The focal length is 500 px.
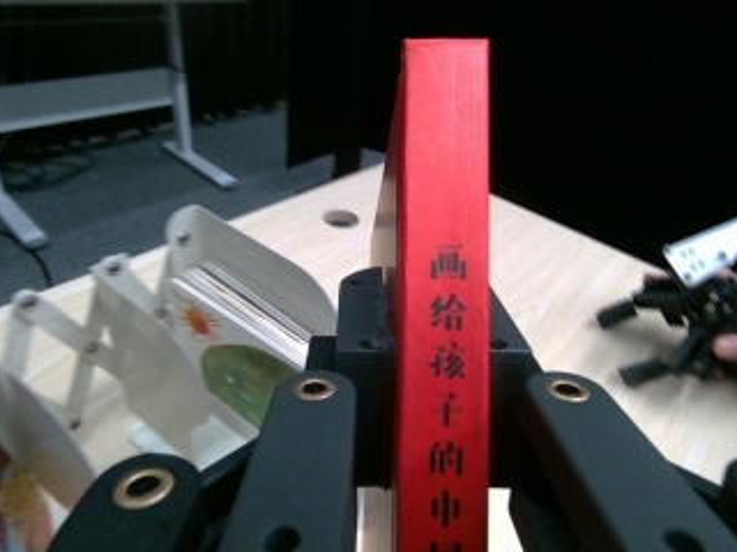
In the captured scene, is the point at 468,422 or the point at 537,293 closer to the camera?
the point at 468,422

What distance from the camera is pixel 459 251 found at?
71 mm

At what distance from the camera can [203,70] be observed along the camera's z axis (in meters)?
2.466

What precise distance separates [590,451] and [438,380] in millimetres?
21

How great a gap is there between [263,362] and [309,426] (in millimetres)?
267

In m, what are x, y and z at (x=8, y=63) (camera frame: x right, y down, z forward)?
(-1.290, -0.763, 1.767)

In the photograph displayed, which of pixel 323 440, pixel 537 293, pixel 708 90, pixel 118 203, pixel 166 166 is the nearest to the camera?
pixel 323 440

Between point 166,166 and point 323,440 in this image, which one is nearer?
point 323,440

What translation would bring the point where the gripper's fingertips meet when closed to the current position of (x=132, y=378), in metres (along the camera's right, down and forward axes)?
(-0.174, 0.064, 0.233)

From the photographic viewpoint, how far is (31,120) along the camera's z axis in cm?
172.3

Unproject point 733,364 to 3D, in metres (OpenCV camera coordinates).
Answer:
(0.375, 0.091, 0.511)

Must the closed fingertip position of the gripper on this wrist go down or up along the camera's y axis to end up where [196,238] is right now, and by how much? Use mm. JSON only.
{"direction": "up", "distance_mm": 34}

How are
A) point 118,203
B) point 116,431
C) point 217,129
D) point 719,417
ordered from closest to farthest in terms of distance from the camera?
point 116,431 → point 719,417 → point 118,203 → point 217,129

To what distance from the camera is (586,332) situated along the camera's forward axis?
55.2cm

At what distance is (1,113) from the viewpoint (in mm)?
1647

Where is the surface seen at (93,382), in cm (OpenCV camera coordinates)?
(-23.3, 9.0, 41.9)

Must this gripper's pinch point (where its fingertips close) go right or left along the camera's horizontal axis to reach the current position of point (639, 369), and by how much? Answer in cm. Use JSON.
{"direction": "right", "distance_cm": 24.8}

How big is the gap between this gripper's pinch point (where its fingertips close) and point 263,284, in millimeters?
226

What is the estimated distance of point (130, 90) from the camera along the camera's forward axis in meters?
1.927

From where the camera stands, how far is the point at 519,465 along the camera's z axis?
76 millimetres

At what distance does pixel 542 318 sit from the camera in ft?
1.848

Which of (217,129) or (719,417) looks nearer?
(719,417)

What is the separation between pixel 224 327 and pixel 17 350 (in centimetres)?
11.6

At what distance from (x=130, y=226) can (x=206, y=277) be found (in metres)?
1.603

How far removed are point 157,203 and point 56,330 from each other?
1.762 m

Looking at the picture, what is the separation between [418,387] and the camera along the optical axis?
69mm

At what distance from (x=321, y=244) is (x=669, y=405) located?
41.4cm
